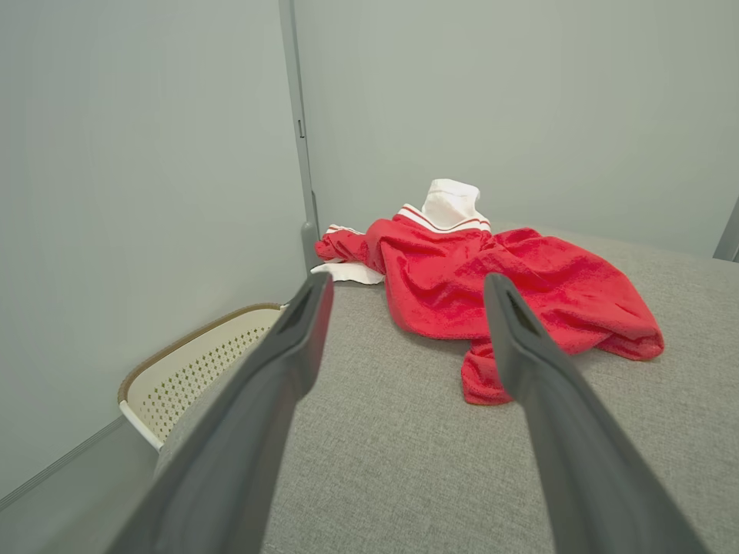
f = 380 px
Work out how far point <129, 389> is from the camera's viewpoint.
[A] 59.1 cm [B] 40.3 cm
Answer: A
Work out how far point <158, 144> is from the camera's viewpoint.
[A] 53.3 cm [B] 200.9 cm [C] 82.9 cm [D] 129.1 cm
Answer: A
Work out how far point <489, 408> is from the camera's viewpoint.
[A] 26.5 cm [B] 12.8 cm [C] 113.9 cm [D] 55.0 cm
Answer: A
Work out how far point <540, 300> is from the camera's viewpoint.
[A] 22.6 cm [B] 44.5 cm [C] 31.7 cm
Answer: C
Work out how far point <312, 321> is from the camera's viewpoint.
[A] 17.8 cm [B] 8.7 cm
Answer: B
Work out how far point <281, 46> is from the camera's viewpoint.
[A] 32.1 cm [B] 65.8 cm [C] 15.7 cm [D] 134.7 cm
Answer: B
